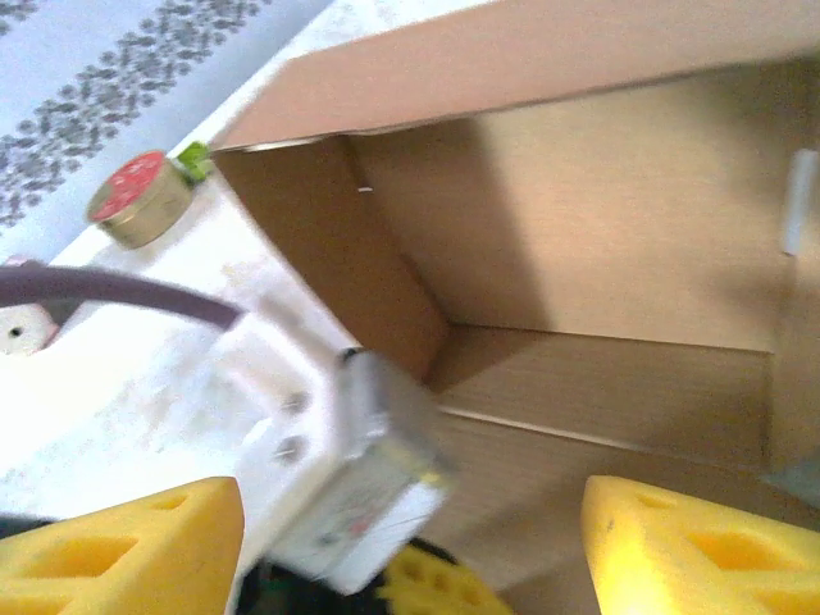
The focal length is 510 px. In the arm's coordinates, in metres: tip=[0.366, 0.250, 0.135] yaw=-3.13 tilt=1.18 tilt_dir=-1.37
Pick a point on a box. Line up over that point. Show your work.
Box: at (528, 195)
Where the gripper would land: (556, 609)
Offset right in the picture ≈ 0.031 m (measured in the arm's xy plane; from this camera angle, the point appears left of the landing spot)
Offset up in the picture ≈ 0.113 m
Picture right, in the arm's axes = (cos(yaw), sin(yaw)) = (cos(-3.13), sin(-3.13)) = (-1.000, -0.012)
Picture up, in the arm's axes = (-sin(yaw), cos(yaw)) = (0.012, -1.000)
Move = offset right × picture right + offset up × picture up = 0.031 × (-1.000, -0.012) + 0.113 × (0.012, -1.000) = (-0.030, -0.113) m
Goal = tip + move = (0.366, 0.250) + (-0.030, -0.113) = (0.336, 0.137) m
Distance to move = √((-0.030)² + (-0.113)²) = 0.117 m
Lined up before moving (within 0.02 m)? 0.117 ≥ 0.02, so no
